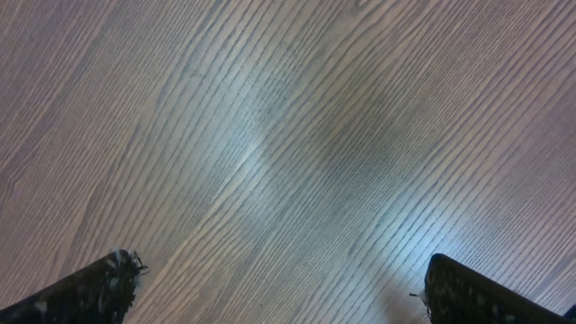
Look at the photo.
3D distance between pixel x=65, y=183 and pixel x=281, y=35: 30.4 centimetres
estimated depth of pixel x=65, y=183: 34.3 centimetres
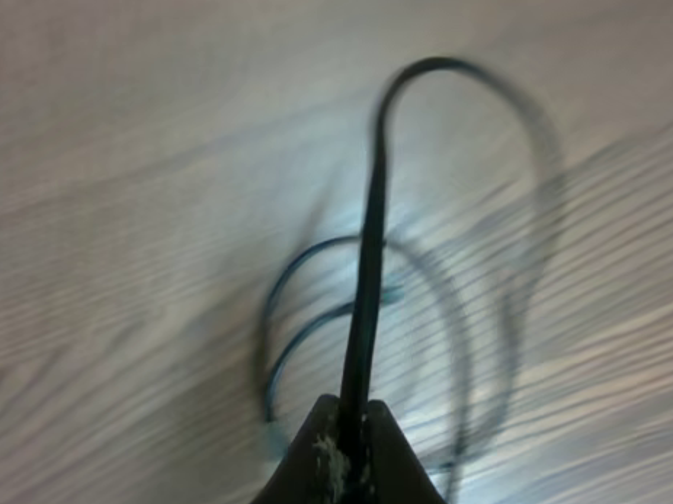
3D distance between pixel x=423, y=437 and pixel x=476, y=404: 4.0 centimetres
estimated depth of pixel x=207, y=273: 30.0 centimetres
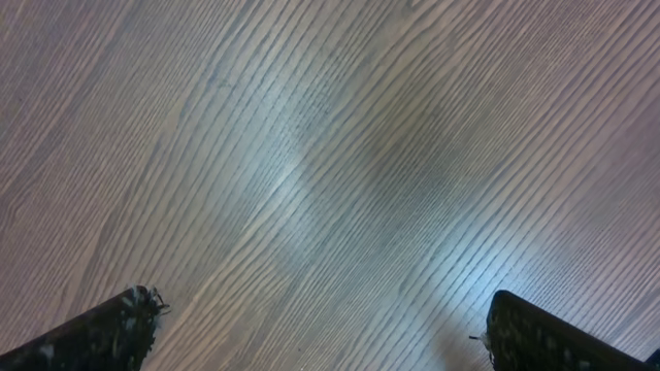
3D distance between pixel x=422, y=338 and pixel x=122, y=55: 41.7 centimetres
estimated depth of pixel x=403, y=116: 31.9 centimetres
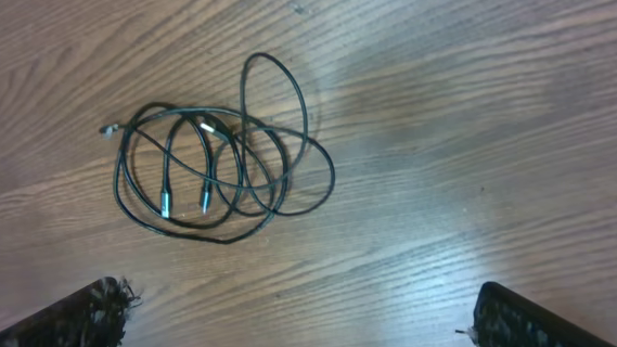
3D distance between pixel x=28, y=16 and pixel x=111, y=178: 18.3 centimetres
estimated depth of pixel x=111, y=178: 39.3 centimetres
